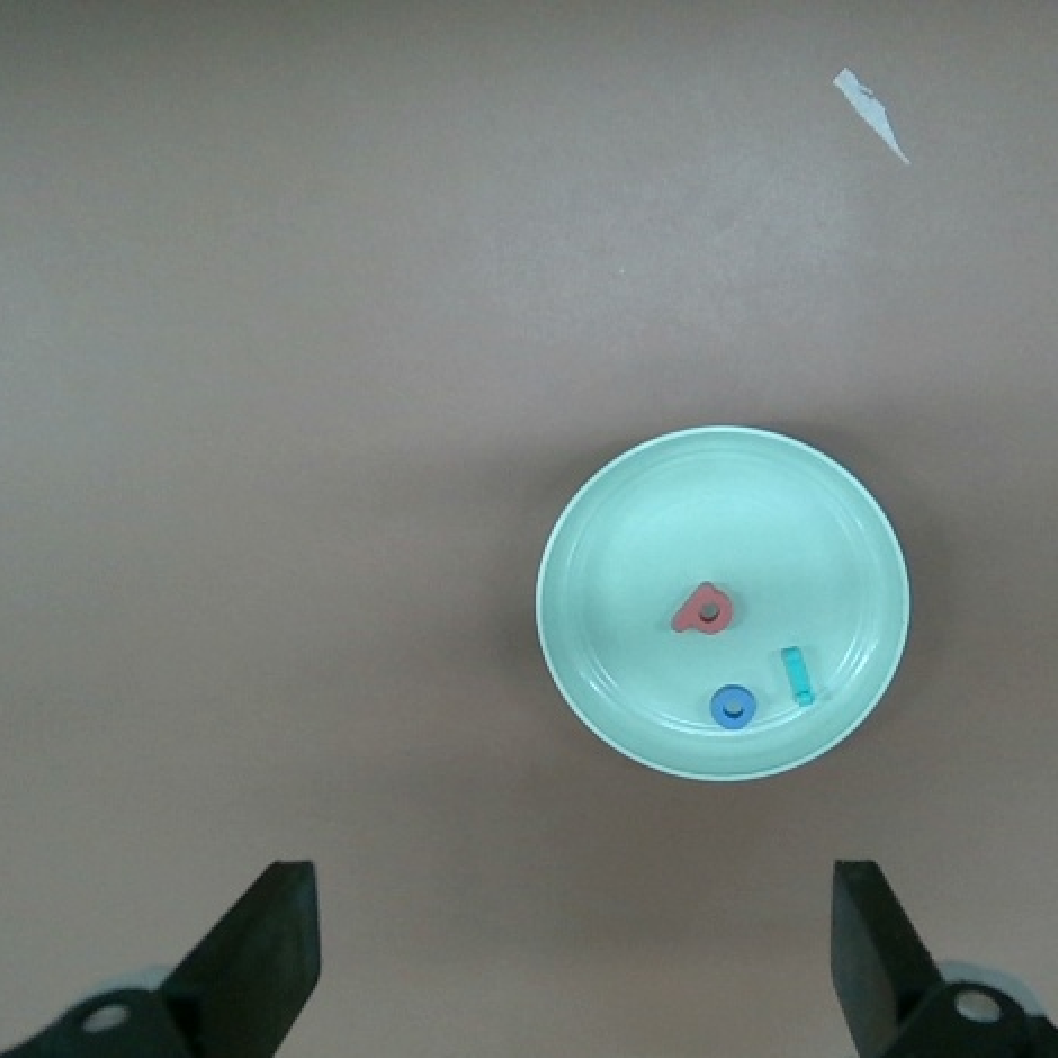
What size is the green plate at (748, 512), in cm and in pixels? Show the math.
Real size ≈ 19.9 cm
Edges: (536, 604), (908, 604)
Size in pixels = 908 - 536 = 372 px
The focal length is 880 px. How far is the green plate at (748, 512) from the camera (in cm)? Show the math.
Depth = focal length · real size / size in pixels = 880 · 19.9 / 372 = 47.1 cm
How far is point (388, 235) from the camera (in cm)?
45.6
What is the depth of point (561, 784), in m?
0.527
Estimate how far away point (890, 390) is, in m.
0.456
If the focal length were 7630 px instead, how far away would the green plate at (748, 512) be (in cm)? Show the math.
Depth = focal length · real size / size in pixels = 7630 · 19.9 / 372 = 408.2 cm
